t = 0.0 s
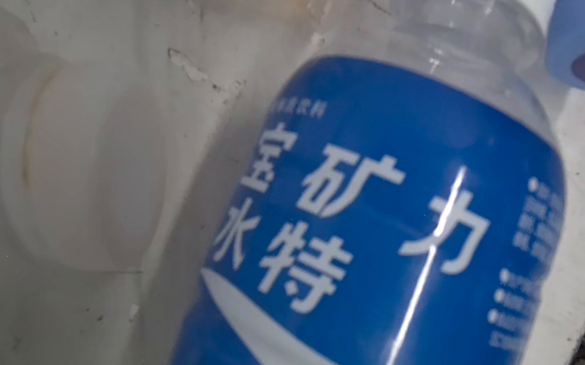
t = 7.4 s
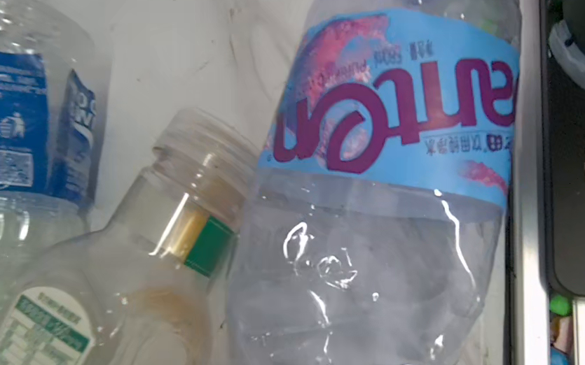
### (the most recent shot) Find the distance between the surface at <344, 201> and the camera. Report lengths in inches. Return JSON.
{"value_in": 5.6}

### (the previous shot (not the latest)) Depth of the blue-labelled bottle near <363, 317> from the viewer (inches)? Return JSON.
{"value_in": 2.6}

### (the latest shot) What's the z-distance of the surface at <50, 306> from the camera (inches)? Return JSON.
{"value_in": 5.8}

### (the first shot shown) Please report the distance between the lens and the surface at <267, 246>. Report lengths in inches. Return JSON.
{"value_in": 2.9}

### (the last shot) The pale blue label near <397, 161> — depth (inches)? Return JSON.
{"value_in": 5.4}

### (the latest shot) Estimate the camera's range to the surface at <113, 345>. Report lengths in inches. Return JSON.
{"value_in": 5.7}

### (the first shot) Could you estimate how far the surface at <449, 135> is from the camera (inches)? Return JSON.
{"value_in": 2.8}

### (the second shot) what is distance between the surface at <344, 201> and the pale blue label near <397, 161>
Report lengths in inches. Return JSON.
{"value_in": 0.8}

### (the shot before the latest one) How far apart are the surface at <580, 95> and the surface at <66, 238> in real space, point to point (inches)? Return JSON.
{"value_in": 5.3}

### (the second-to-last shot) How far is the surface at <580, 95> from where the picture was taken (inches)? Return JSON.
{"value_in": 5.2}

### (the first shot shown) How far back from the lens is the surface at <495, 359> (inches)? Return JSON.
{"value_in": 2.7}

